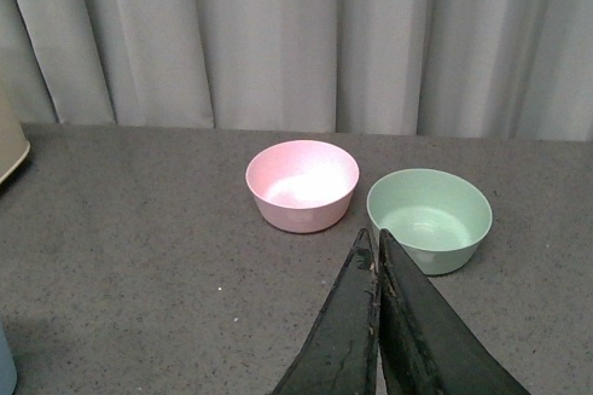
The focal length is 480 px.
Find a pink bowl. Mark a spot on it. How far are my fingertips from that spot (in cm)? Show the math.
Where the fingertips would meet: at (359, 241), depth ≈ 10.0 cm
Pink bowl: at (301, 181), depth ≈ 56.7 cm
Ahead = object depth - fingertip depth = 56.7 - 10.0 = 46.7 cm
Right of the fingertips ≈ -3.2 cm
Down from the fingertips ≈ 3.4 cm
Straight-line distance = √(ahead² + right² + down²) = √(46.7² + (-3.2)² + 3.4²) = 46.9 cm
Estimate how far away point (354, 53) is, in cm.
63.6
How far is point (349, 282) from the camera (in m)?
0.08
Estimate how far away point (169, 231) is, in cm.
50.5
